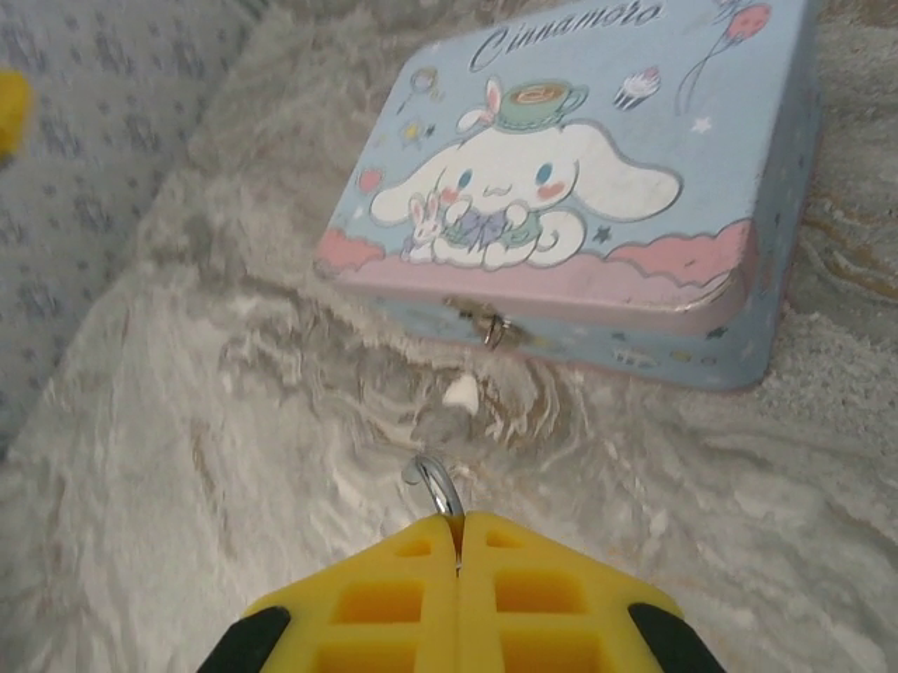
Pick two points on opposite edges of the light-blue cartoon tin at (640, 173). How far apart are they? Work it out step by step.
Actual span ≈ 18.0 cm
Opposite edges: (377, 124), (802, 203)
Span in the image = √((802 − 377)² + (203 − 124)²) = 432 px
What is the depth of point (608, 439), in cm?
21.3
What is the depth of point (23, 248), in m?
0.596
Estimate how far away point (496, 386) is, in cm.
25.2
